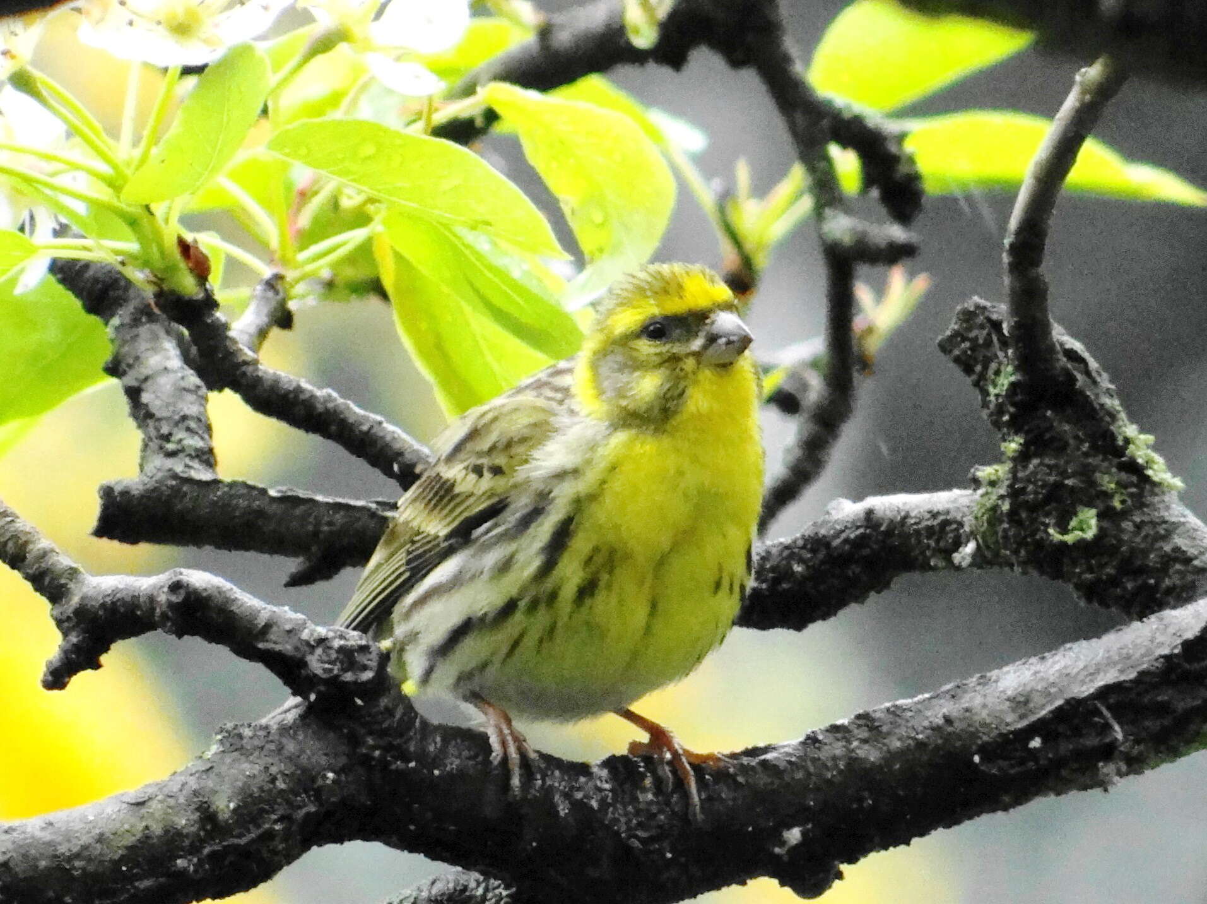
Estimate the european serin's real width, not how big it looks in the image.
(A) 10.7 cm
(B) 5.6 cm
(B) 5.6 cm
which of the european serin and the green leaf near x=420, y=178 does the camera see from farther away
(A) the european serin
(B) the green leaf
(A) the european serin
